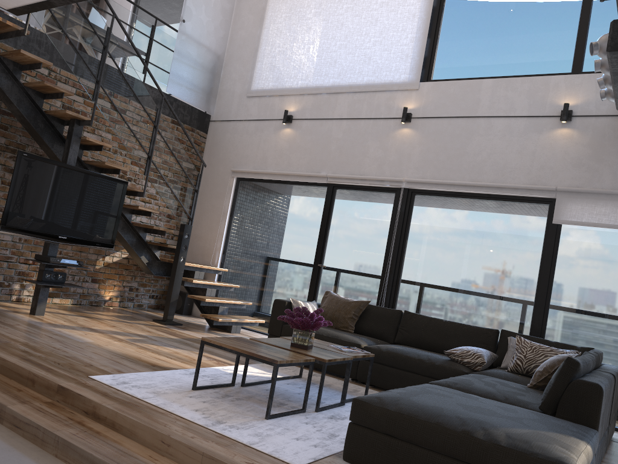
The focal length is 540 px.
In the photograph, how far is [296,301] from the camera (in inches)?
211

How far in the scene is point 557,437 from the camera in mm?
2393

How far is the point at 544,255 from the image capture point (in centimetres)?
529

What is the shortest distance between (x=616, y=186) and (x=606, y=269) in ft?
2.54

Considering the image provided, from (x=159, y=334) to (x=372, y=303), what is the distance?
2404 mm

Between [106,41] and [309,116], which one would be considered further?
[309,116]

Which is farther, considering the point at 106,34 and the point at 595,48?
the point at 106,34

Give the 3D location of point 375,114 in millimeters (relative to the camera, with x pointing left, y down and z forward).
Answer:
(-802, -1525, 6494)

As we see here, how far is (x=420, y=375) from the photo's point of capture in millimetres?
4477

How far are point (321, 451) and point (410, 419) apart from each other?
1.91 ft

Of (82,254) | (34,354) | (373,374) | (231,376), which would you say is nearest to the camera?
(34,354)

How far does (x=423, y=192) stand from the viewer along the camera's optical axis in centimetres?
606

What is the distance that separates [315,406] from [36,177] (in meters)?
3.41

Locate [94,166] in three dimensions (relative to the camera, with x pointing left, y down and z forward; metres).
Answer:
(2.38, -0.82, 5.93)

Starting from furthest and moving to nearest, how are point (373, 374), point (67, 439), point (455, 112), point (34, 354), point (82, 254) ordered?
point (82, 254)
point (455, 112)
point (373, 374)
point (34, 354)
point (67, 439)

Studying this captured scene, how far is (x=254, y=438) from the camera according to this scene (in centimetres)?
277

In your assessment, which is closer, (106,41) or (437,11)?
(106,41)

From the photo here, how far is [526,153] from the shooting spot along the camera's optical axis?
5.46 m

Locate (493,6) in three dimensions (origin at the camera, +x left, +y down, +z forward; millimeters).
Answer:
(-2052, -2593, 5955)

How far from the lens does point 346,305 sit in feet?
18.3

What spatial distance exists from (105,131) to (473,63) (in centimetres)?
444

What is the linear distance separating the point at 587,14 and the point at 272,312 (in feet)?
14.3

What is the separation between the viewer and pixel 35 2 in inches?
172
